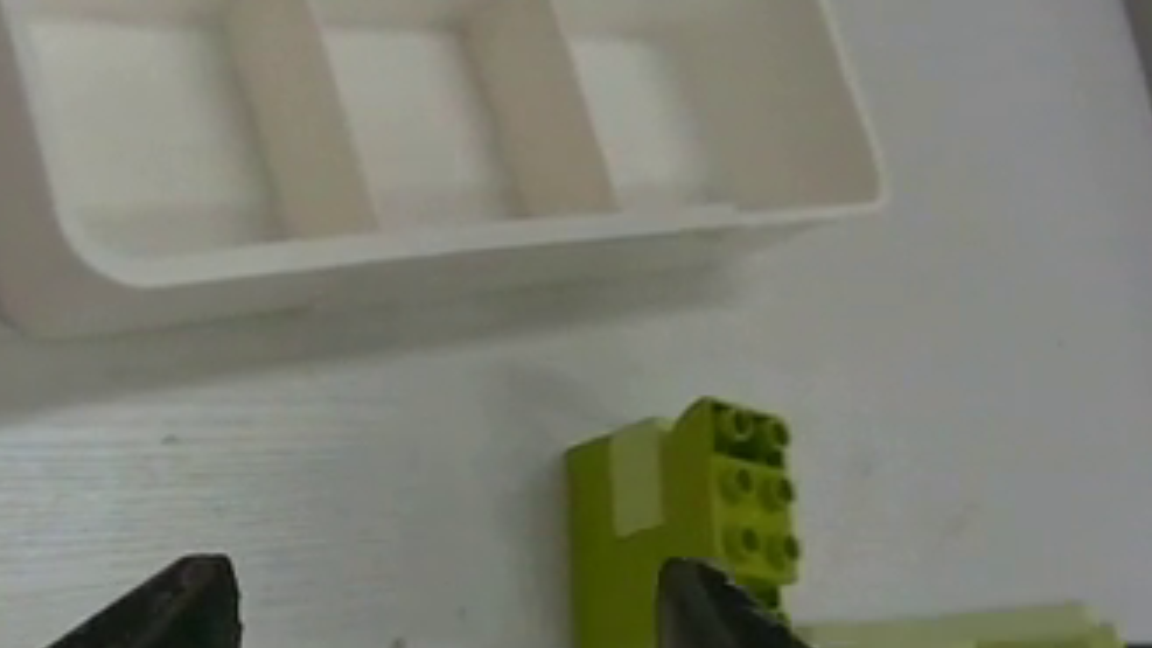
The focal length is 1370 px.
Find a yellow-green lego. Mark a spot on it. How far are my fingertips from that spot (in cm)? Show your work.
Where the fingertips would meet: at (464, 586), depth ≈ 14.9 cm
Yellow-green lego: at (702, 488), depth ≈ 36.0 cm
Forward = object depth − fingertip depth = 36.0 − 14.9 = 21.1 cm
Right of the fingertips ≈ 5.4 cm
Down from the fingertips ≈ -0.3 cm
Straight-line distance = √(forward² + right² + down²) = √(21.1² + 5.4² + (-0.3)²) = 21.8 cm
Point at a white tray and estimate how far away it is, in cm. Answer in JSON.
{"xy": [250, 85], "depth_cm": 35.7}
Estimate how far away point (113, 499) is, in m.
0.312
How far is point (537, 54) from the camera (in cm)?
39.9
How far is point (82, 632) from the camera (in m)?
0.119
